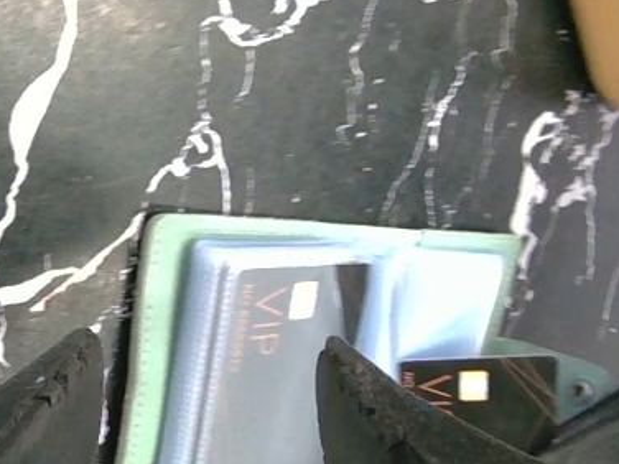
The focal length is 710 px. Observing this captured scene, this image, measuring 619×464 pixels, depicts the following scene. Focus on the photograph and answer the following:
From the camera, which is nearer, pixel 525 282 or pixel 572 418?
pixel 572 418

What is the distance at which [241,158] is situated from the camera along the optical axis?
0.196 meters

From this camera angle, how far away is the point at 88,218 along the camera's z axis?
170mm

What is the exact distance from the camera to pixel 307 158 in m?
0.210

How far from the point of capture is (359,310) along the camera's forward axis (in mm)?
219

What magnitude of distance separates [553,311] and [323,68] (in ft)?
0.563

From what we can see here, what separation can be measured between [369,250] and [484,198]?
0.067m

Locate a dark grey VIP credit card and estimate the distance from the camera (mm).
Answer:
(265, 387), 200 mm

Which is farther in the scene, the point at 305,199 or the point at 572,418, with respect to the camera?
the point at 572,418

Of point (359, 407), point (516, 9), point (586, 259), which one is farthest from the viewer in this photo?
point (586, 259)

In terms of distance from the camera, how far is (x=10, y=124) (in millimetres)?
153

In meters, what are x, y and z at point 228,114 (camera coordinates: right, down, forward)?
(-0.022, -0.031, 0.189)

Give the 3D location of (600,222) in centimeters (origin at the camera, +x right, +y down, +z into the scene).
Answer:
(12.4, -0.3, 32.4)

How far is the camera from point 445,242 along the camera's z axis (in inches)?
9.95

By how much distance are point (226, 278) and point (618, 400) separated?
0.150 metres

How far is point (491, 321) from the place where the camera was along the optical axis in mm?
285

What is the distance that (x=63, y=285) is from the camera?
6.71 inches

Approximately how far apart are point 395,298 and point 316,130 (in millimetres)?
61
